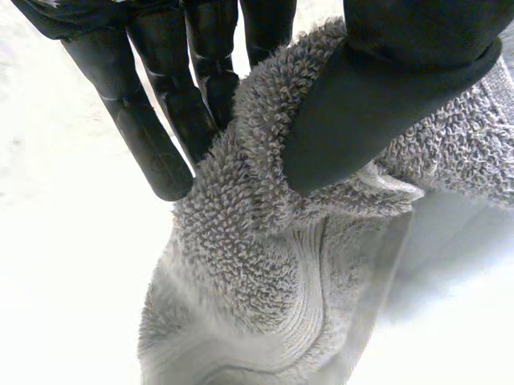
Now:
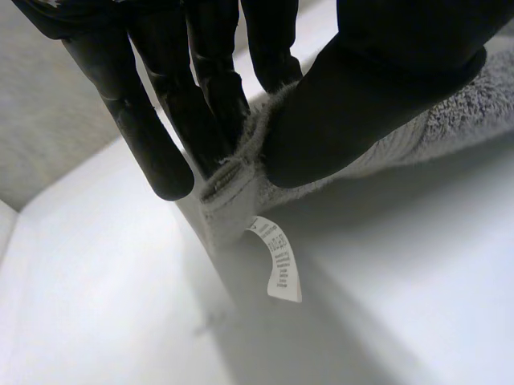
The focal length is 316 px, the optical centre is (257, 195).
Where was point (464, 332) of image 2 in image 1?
out of view
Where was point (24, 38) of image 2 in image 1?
out of view
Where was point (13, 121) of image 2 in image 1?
out of view
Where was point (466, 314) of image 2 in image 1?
out of view
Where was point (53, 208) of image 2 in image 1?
out of view
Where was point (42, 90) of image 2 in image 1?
out of view
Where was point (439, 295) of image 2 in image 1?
out of view
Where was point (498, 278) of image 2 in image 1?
out of view
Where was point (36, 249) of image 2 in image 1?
out of view
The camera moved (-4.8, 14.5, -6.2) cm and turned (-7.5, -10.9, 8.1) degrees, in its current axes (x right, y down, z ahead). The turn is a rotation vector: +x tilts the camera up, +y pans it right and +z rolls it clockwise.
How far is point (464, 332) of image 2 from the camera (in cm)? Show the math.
Match in image 1: out of view, so can't triangulate
Estimated depth ≈ 15.2 cm
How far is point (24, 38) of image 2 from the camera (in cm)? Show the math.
Match in image 1: out of view, so can't triangulate
Estimated depth ≈ 54.7 cm
